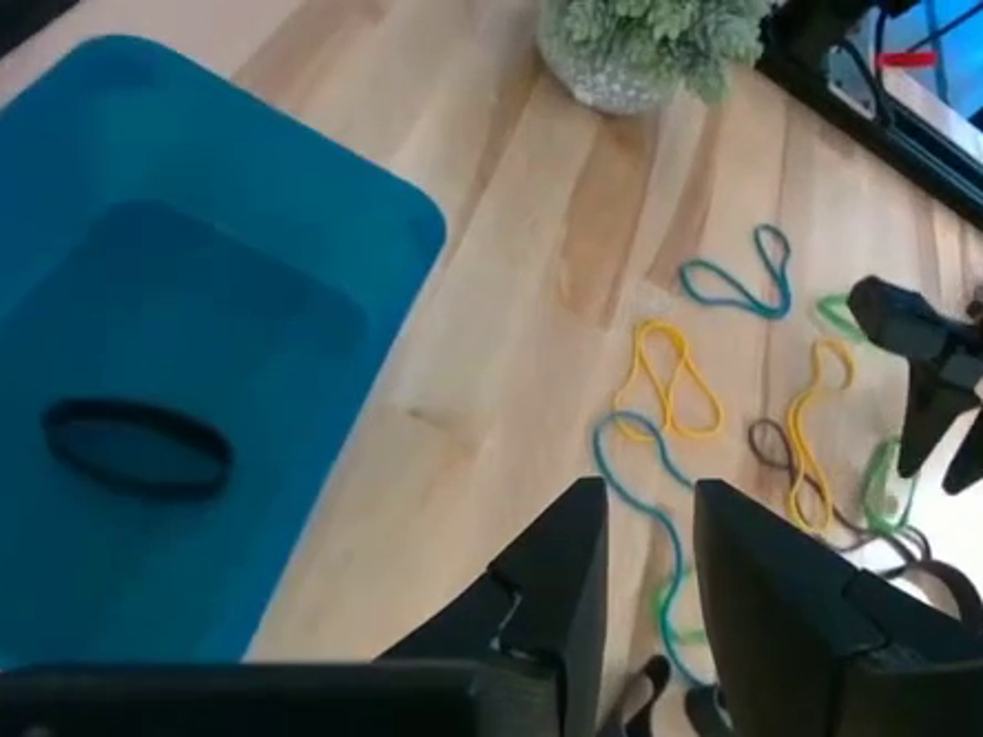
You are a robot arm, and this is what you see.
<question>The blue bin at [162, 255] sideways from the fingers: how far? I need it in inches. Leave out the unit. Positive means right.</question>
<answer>-7.0</answer>
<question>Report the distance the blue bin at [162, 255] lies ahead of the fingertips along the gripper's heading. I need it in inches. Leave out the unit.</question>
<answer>7.1</answer>
